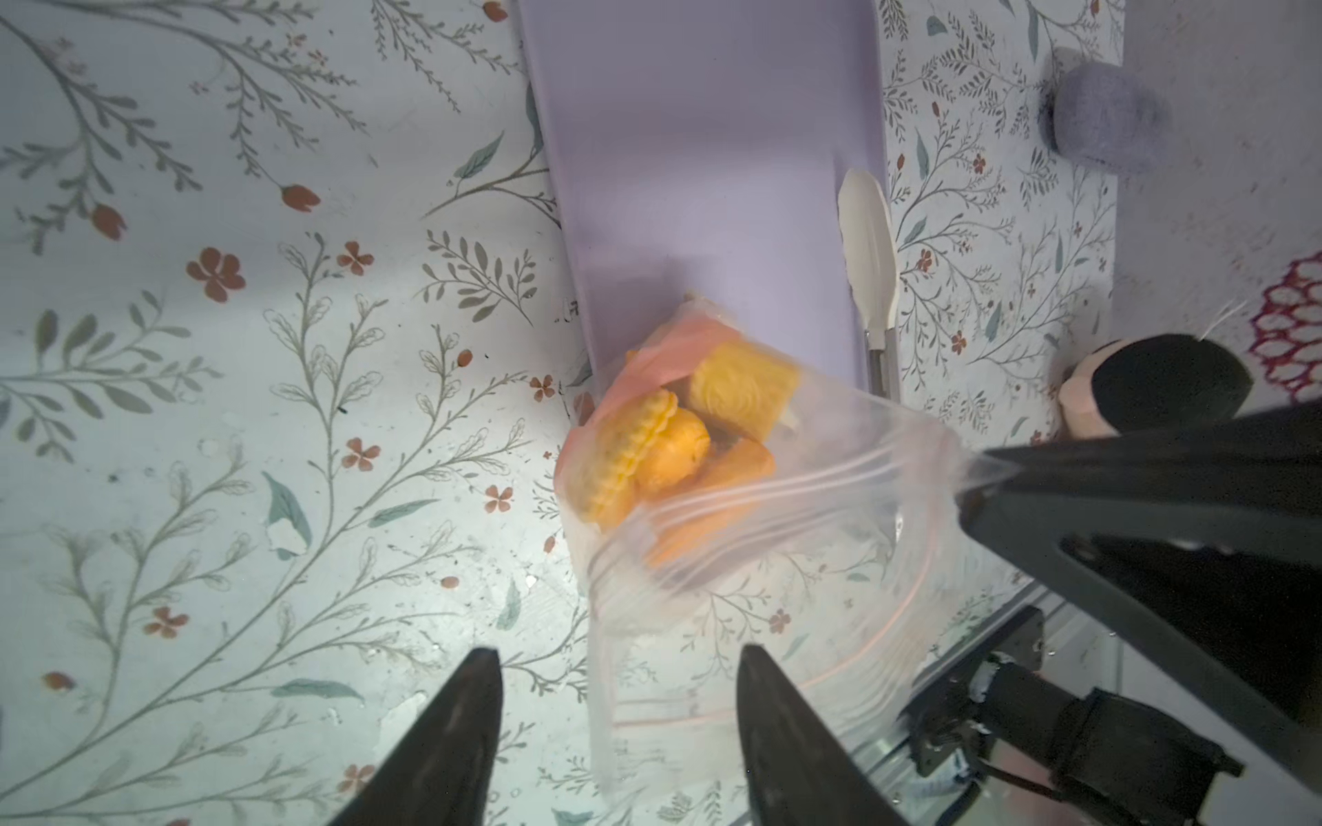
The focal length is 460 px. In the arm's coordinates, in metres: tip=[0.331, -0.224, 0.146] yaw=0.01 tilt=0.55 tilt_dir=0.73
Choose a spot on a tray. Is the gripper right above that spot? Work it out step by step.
Tray: at (700, 143)
Spot straight below the gripper: (507, 491)
Offset right in the picture ≈ 0.103 m
Offset up in the picture ≈ 0.160 m
Picture right, in the arm's axes = (cos(yaw), sin(yaw)) = (cos(0.01), sin(0.01)) = (1.000, 0.010)
Picture up, in the arm's axes = (-sin(yaw), cos(yaw)) = (-0.010, 1.000)
Move = offset right × picture right + offset up × picture up = 0.103 × (1.000, 0.010) + 0.160 × (-0.010, 1.000) = (0.101, 0.161) m
Target = tip + move = (0.331, -0.224) + (0.101, 0.161) = (0.432, -0.063) m
Distance to move = √(0.101² + 0.161²) = 0.190 m
Lined up (within 0.02 m)? 0.190 ≥ 0.02, so no
